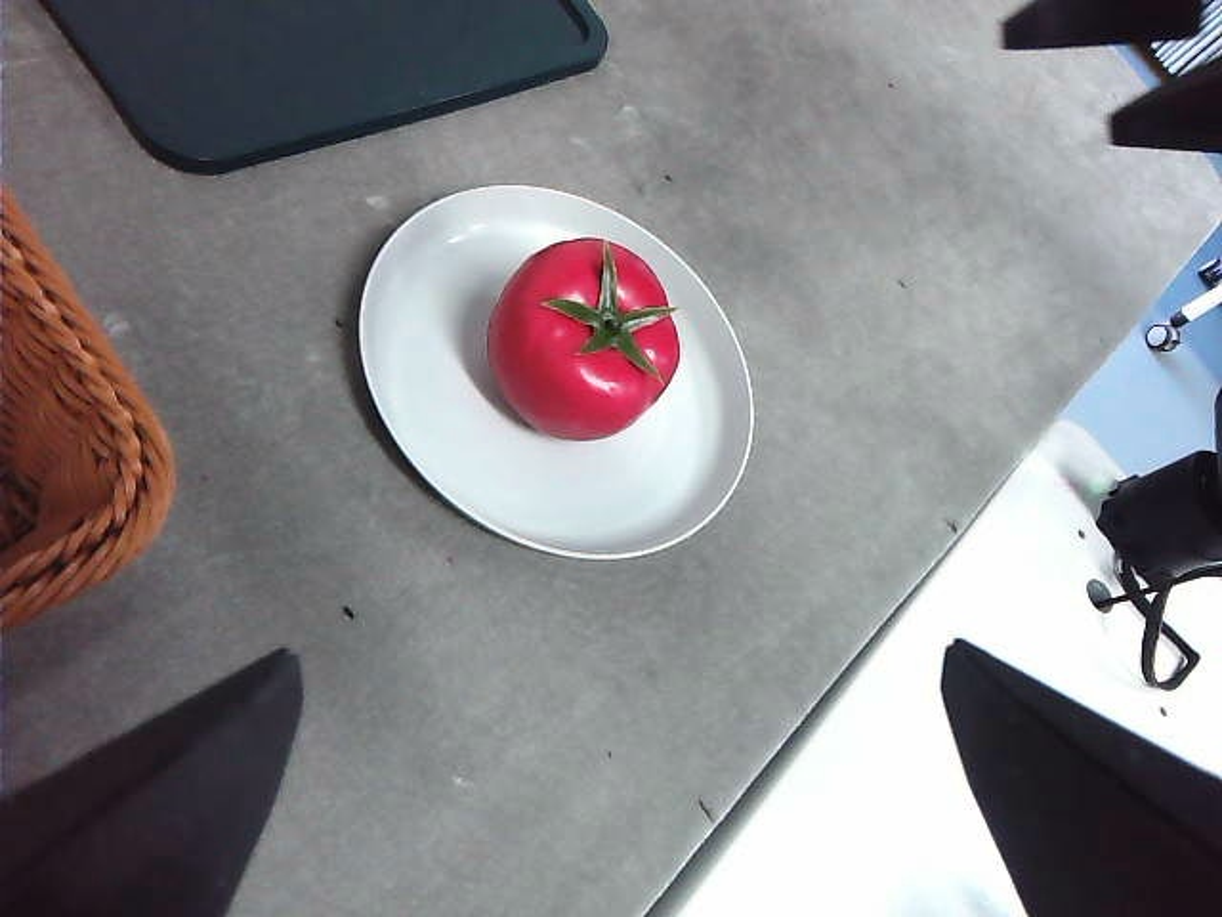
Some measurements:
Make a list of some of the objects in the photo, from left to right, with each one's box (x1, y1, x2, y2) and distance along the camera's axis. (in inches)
brown wicker basket: [0, 189, 174, 627], 10.0 in
dark green tray: [42, 0, 607, 174], 14.8 in
white plate: [359, 185, 754, 560], 15.1 in
red tomato: [487, 239, 680, 439], 13.4 in

